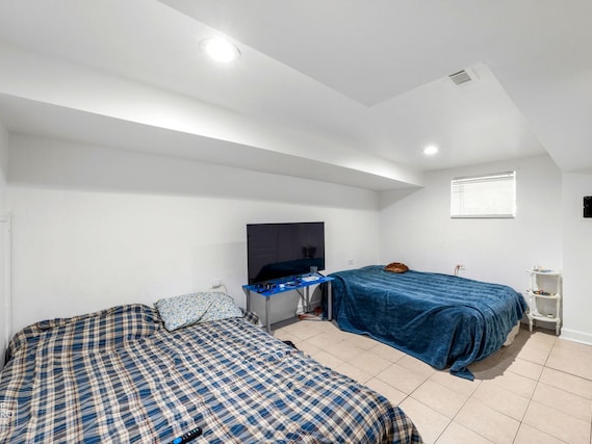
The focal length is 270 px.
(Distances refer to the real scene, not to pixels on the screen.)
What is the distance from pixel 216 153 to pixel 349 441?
7.88 feet

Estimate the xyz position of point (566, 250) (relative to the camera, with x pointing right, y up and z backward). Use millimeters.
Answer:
(3241, -336, -3079)

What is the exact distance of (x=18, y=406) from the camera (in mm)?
1446

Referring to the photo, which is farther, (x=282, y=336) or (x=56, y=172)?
(x=282, y=336)

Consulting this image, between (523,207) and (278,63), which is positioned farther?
(523,207)

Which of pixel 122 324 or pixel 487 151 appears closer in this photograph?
pixel 122 324

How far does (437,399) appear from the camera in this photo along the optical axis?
2.15 m

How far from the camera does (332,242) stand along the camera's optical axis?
4372 mm

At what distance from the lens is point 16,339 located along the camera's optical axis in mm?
2003

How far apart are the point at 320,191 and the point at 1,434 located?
146 inches

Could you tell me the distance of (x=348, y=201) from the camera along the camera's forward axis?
4656mm

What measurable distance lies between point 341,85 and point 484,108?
151 centimetres

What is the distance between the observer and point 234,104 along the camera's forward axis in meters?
2.15

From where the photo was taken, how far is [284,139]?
8.53ft

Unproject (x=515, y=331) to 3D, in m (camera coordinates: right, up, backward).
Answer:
(2.67, -1.32, -3.15)

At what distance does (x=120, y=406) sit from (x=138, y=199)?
1.80 m

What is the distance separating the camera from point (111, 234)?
2518 millimetres

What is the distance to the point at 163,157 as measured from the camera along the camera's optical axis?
2.80 metres

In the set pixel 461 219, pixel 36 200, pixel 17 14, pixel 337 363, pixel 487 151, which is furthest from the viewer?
pixel 461 219

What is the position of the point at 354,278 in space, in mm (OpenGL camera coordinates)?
(870, -830, -3939)

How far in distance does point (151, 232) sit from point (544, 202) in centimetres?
476

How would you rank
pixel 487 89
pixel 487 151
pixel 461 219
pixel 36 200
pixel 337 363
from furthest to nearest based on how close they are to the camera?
1. pixel 461 219
2. pixel 487 151
3. pixel 337 363
4. pixel 36 200
5. pixel 487 89

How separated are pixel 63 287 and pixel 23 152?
1.10 meters
